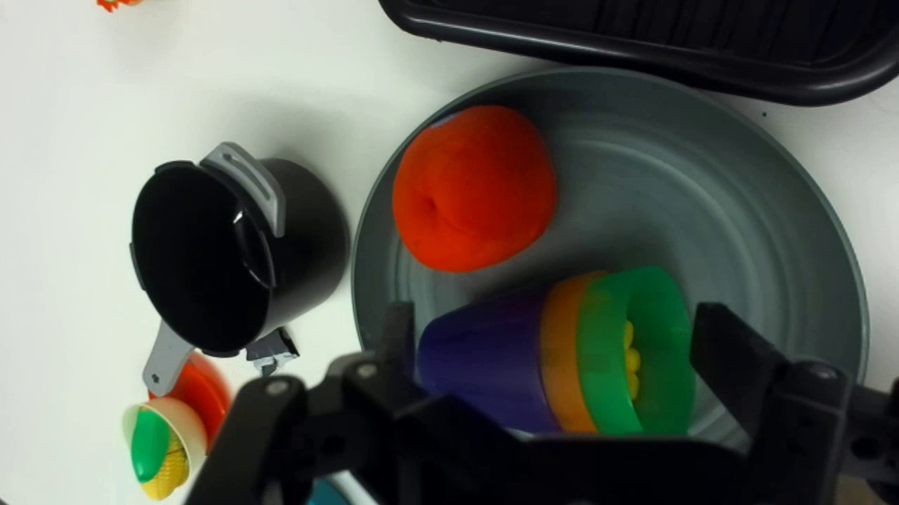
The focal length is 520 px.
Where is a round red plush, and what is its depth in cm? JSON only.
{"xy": [474, 189], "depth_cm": 21.5}
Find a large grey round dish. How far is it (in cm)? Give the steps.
Pixel: (702, 183)
Edge pixels: (366, 199), (846, 233)
Size in the image = √((846 − 366)² + (233 − 199)²) = 481 px
Real size ≈ 22.0 cm
Distance = focal length × real size / size in the image = 520 × 22.0 / 481 = 23.8 cm
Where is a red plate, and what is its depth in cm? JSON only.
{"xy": [204, 386], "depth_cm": 44.6}
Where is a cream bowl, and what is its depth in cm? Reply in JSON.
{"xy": [186, 421], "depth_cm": 43.3}
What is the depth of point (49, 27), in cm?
43.5
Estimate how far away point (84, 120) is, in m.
0.45
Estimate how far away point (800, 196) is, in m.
0.20
